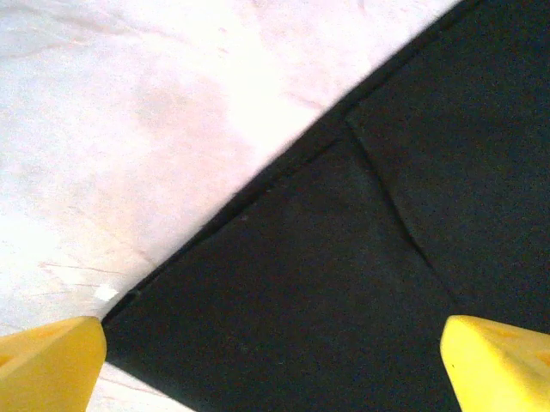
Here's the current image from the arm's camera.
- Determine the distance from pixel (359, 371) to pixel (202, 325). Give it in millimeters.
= 84
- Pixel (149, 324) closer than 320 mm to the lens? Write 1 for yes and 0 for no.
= 1
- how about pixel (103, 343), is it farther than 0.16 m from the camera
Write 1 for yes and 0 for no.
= 0
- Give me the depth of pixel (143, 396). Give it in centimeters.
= 14.2
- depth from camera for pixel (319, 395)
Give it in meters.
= 0.164
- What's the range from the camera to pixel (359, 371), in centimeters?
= 16.6
